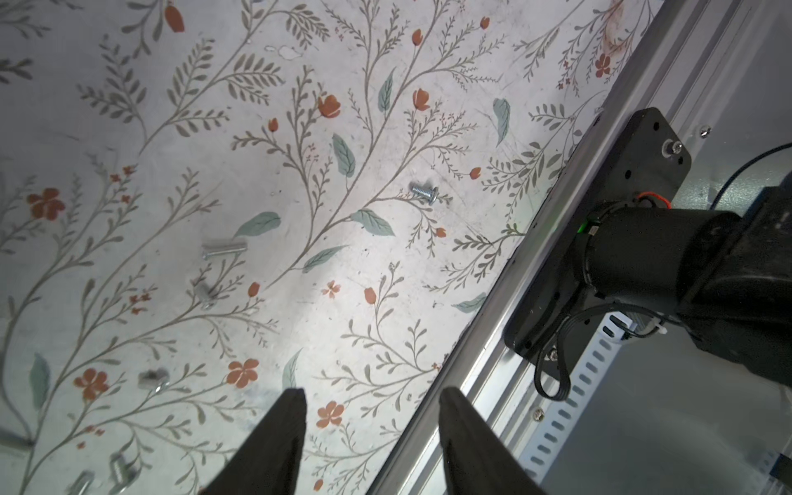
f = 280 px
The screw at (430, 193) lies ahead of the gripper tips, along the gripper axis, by 10.0 cm.
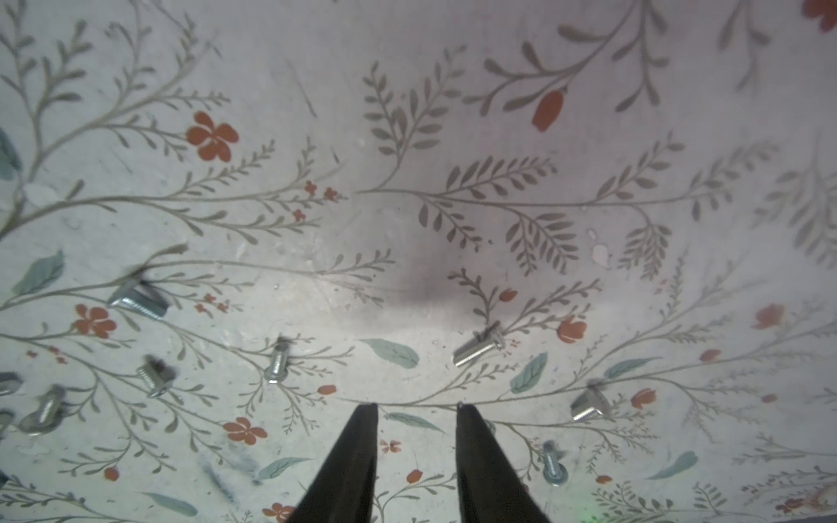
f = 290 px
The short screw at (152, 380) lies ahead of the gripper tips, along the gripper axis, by 2.2 cm.
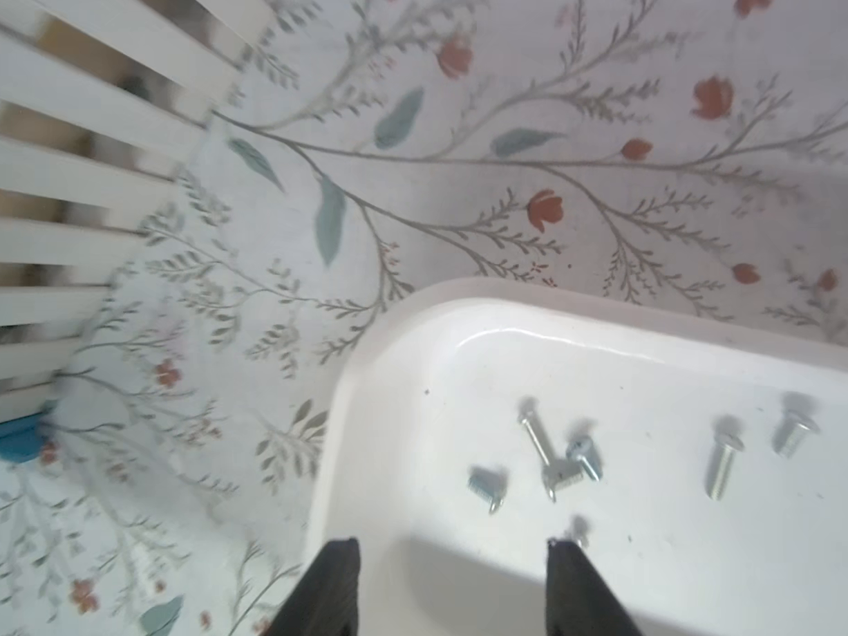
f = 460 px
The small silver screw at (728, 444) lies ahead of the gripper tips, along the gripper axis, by 7.4 cm.
